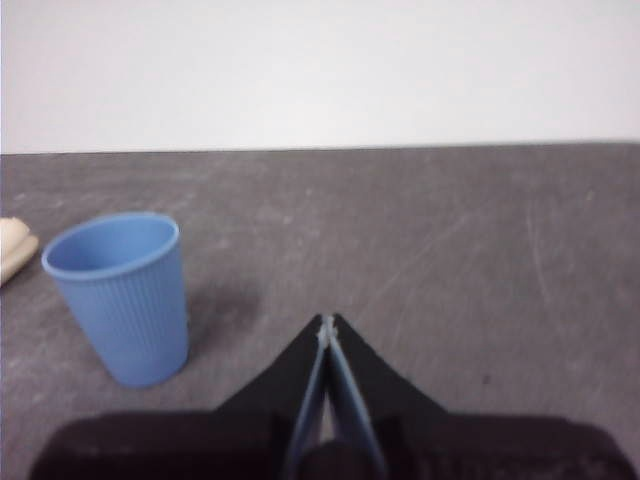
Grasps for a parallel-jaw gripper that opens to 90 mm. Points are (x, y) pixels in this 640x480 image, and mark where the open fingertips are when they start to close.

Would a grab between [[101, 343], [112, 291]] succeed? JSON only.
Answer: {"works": true}

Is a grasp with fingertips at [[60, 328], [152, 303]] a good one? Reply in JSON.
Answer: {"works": false, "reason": "slips"}

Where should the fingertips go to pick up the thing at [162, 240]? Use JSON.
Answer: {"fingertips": [[45, 297], [190, 253]]}

